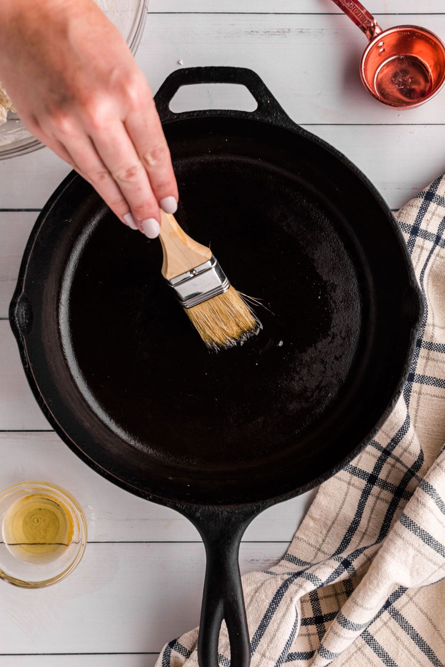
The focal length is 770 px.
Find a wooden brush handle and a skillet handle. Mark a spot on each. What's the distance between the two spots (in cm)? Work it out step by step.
Wooden brush handle: pixel (179, 249), depth ≈ 52.7 cm
Skillet handle: pixel (220, 77), depth ≈ 55.5 cm
Gap across the image ≈ 12.9 cm
Depth gap = 55.5 - 52.7 = 2.8 cm
Straight-line distance = √(gap across the image² + depth gap²) = √(12.9² + 2.8²) = 13.2 cm
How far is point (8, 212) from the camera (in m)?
0.616
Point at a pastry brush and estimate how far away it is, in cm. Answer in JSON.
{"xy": [203, 289], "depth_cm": 56.0}
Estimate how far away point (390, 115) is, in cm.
61.1
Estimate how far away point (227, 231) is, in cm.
60.3
